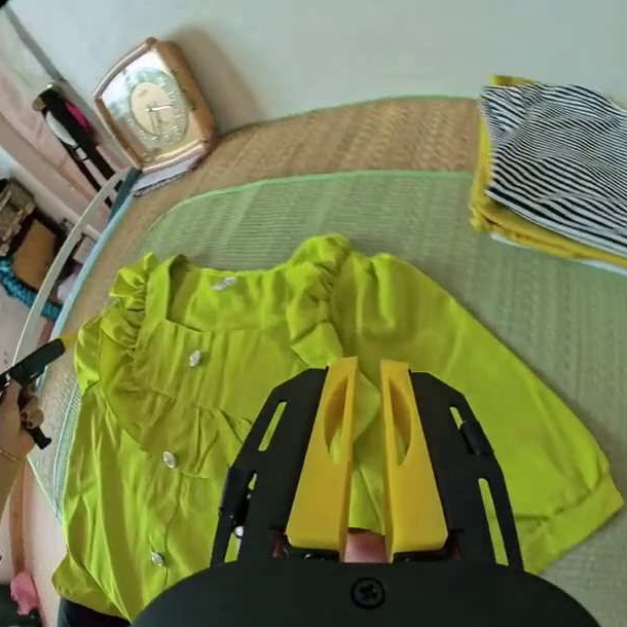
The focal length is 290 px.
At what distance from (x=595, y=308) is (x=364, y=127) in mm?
473

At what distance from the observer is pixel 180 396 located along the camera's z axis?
34.7 centimetres

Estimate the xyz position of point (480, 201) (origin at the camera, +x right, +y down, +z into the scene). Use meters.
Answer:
(0.161, -0.121, 0.251)

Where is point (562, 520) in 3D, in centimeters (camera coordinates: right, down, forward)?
(18.8, 15.3, 12.3)

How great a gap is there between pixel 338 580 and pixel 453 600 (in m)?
0.022

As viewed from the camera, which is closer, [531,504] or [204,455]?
[531,504]

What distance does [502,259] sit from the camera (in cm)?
26.1

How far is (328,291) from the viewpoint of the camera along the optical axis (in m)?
0.291

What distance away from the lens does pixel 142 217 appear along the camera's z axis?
2.347 ft

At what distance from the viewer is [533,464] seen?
158mm

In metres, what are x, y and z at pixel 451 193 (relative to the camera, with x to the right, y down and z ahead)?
(0.167, -0.160, 0.328)

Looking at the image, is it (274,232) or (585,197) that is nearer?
(585,197)

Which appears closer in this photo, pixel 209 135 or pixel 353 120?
pixel 353 120

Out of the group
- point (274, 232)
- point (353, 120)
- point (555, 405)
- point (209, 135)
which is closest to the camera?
point (555, 405)

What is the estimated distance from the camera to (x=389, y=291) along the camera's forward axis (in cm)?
26.0

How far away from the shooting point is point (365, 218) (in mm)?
359

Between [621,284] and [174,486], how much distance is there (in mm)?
566

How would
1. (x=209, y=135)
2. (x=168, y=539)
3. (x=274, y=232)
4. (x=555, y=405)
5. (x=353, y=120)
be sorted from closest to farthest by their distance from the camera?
(x=555, y=405) → (x=168, y=539) → (x=274, y=232) → (x=353, y=120) → (x=209, y=135)

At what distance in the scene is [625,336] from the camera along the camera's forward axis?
16.8 centimetres

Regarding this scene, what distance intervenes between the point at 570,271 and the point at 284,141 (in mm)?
565

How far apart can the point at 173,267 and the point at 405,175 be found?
37.2 cm

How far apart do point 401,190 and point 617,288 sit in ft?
0.946

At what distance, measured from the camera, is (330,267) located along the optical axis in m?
0.308
